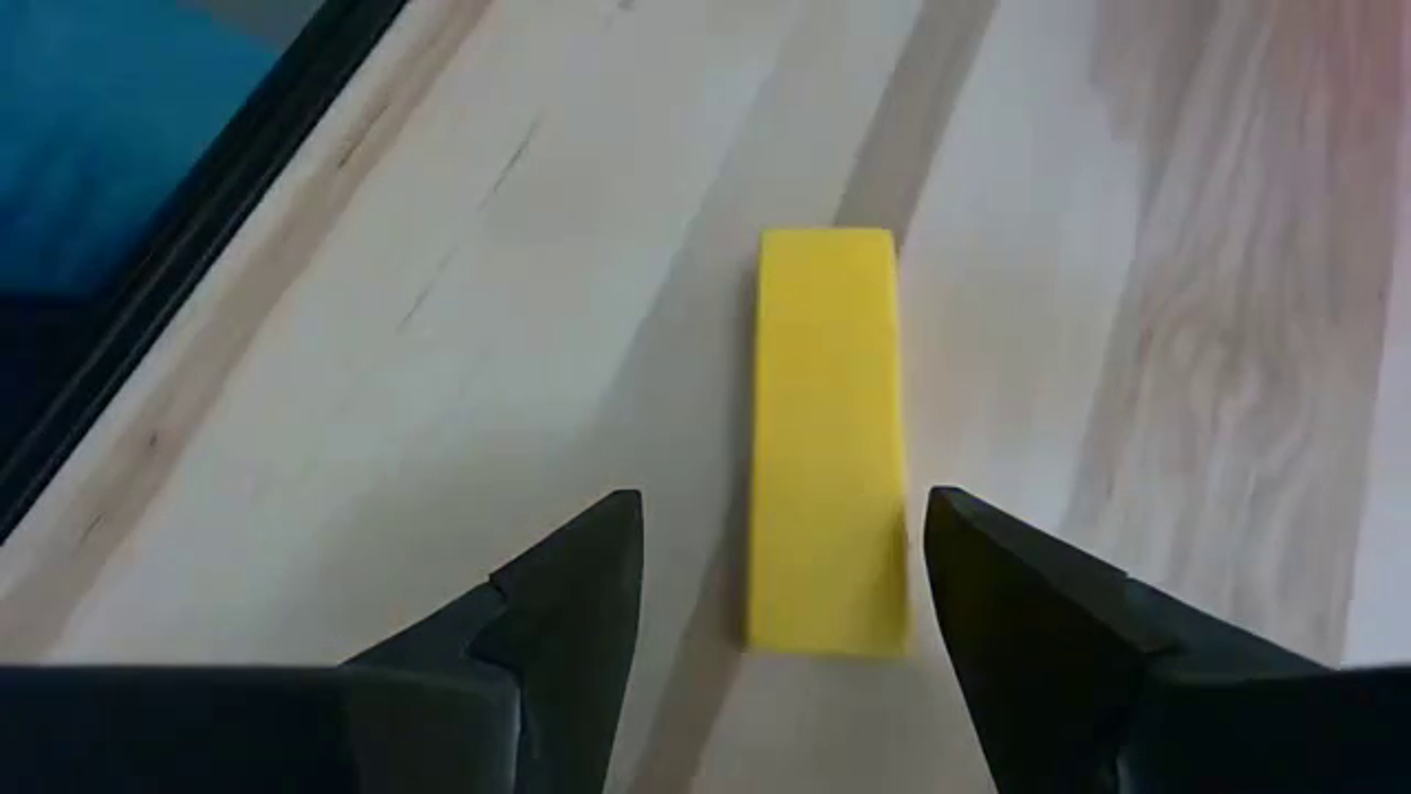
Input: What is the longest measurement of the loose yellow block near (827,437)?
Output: about 2.9 in
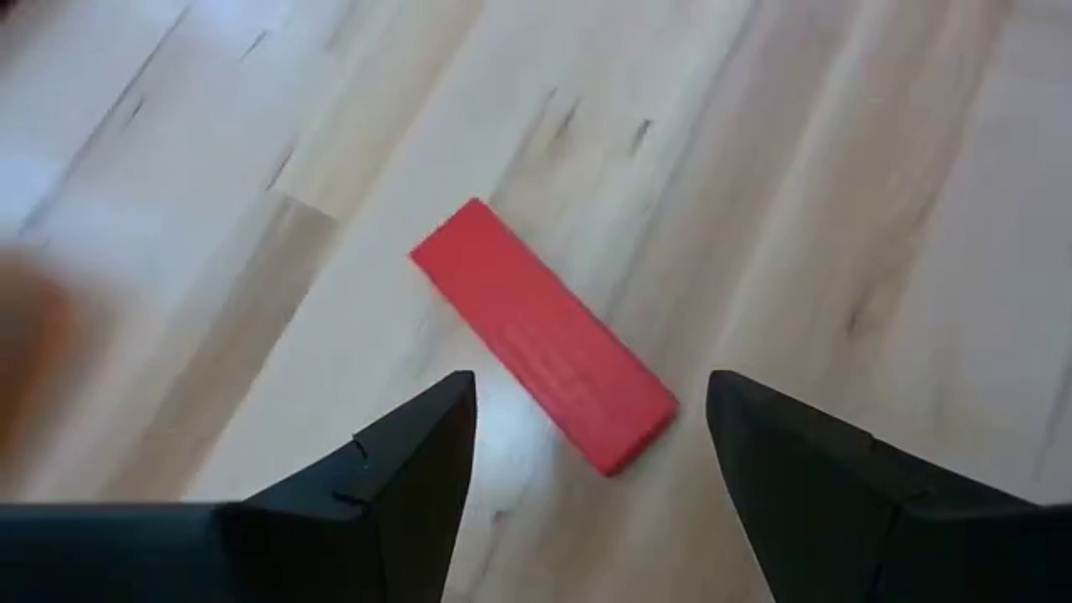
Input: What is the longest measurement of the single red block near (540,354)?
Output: about 3.6 in
